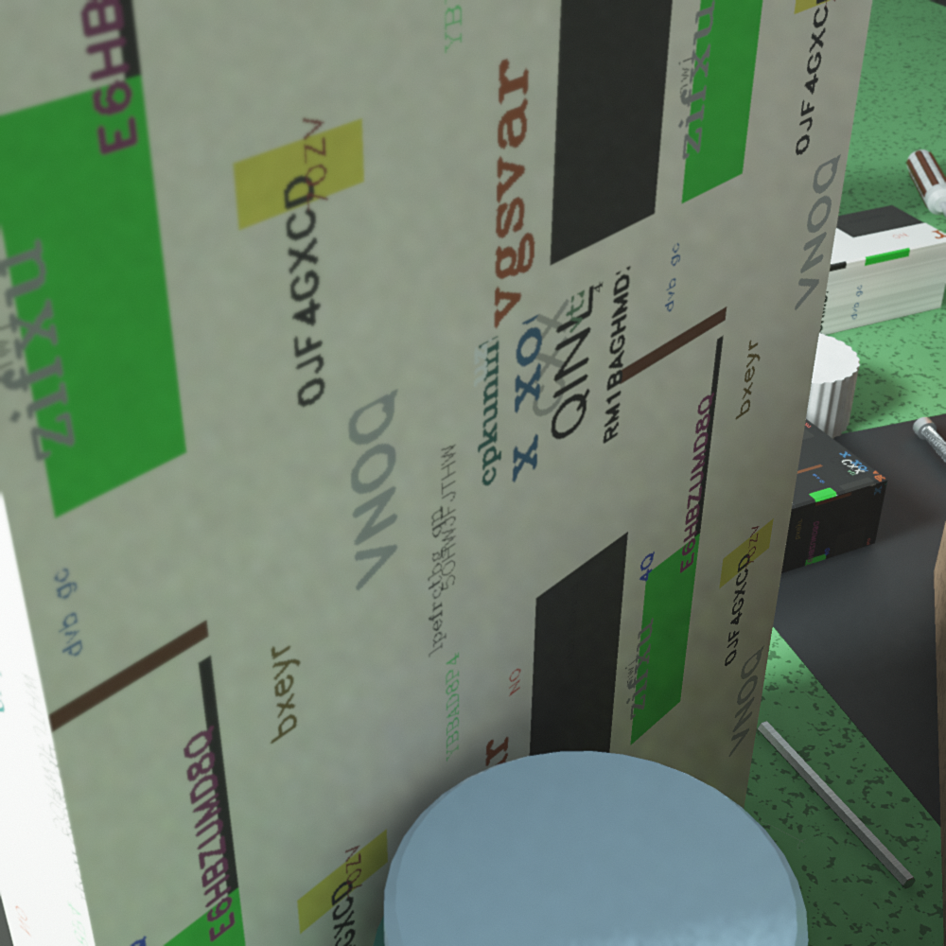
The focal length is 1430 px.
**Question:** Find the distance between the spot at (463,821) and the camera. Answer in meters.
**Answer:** About 0.248m.

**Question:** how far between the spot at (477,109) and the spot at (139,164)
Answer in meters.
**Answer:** About 0.058m.

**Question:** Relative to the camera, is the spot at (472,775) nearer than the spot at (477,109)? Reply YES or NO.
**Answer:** NO.

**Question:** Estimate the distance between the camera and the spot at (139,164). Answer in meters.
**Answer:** About 0.159m.

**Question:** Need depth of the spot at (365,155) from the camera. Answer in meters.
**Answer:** About 0.186m.

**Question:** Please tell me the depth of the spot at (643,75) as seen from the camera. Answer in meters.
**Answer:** About 0.227m.

